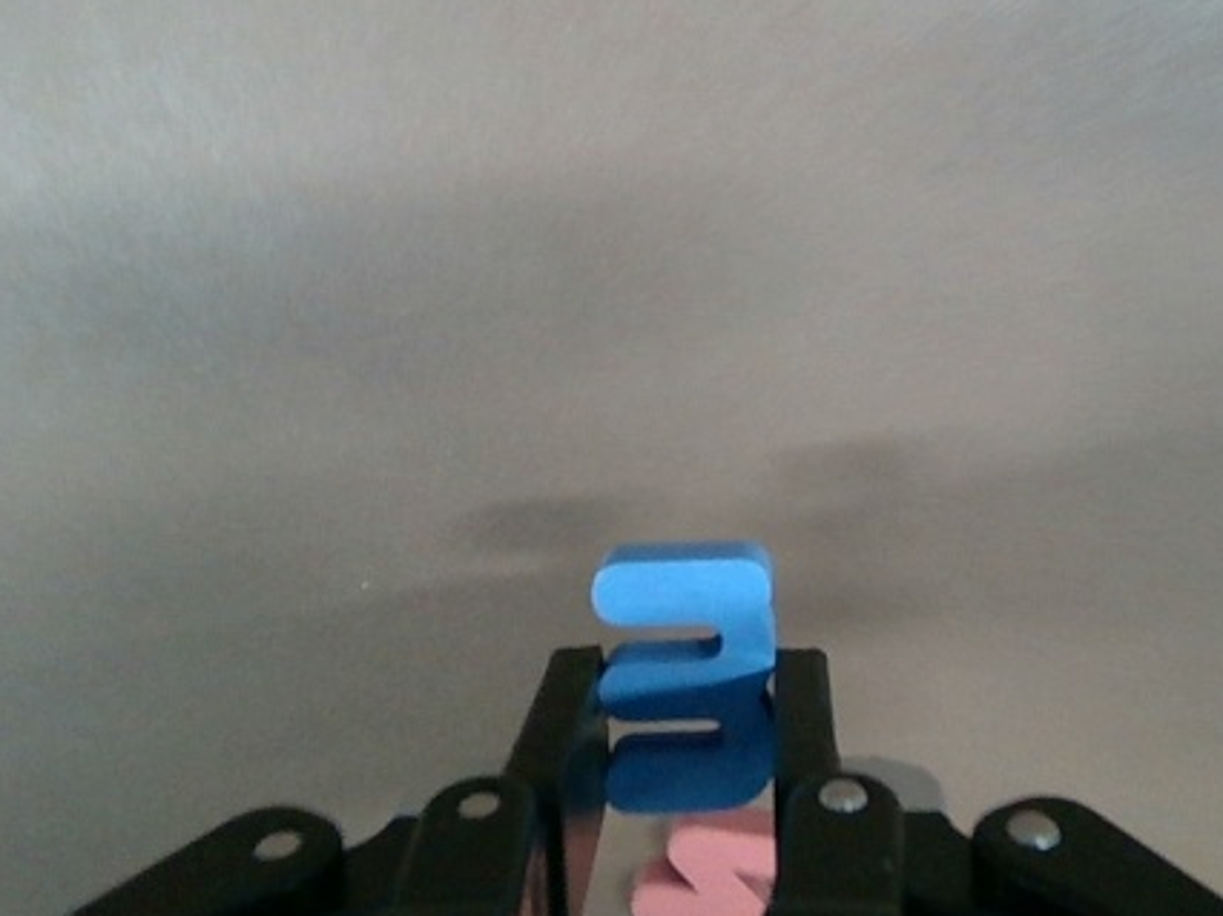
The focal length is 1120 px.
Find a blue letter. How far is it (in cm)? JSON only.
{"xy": [687, 667], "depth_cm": 15.1}
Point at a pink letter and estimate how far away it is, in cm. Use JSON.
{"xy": [713, 903], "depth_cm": 20.9}
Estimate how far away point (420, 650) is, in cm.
20.9
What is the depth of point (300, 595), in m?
0.207
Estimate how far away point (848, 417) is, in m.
0.201
